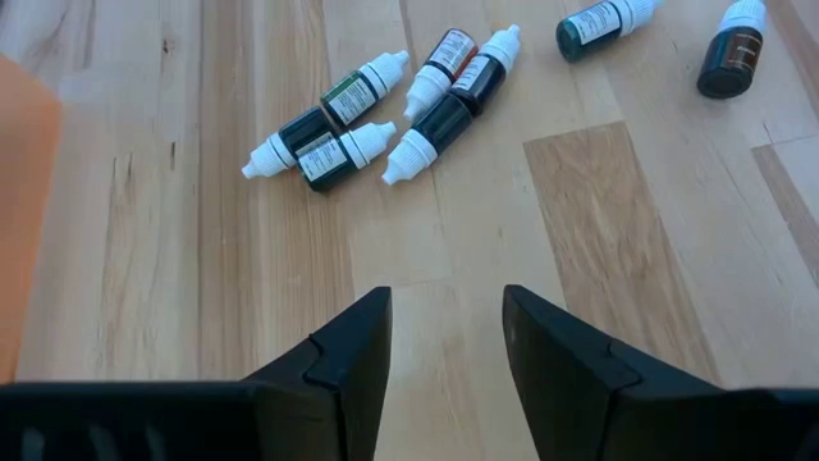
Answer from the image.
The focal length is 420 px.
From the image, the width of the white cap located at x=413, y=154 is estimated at 1.4 cm.
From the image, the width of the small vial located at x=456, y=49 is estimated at 1.6 cm.
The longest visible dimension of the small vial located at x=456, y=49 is 4.9 cm.
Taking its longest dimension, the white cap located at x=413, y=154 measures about 2.6 cm.
